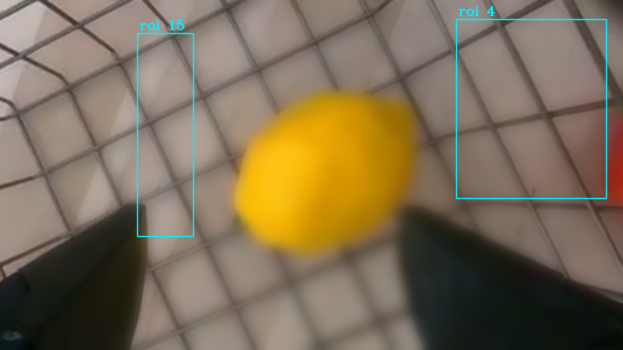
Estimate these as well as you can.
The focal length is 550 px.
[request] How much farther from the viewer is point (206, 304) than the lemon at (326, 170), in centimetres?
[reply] around 5.5 centimetres
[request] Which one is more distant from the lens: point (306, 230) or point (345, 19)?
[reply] point (345, 19)
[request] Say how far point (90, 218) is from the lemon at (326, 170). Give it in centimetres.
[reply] around 11.9 centimetres
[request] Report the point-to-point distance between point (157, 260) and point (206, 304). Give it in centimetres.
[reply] around 2.9 centimetres
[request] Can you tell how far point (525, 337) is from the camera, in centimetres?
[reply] around 7.6 centimetres
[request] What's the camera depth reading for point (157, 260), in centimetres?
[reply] around 24.0 centimetres
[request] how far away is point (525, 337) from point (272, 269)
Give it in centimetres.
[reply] around 17.1 centimetres
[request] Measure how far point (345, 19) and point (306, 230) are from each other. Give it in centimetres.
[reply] around 9.7 centimetres
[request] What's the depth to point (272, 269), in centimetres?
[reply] around 24.0 centimetres
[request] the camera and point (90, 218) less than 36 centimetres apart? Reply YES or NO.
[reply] YES
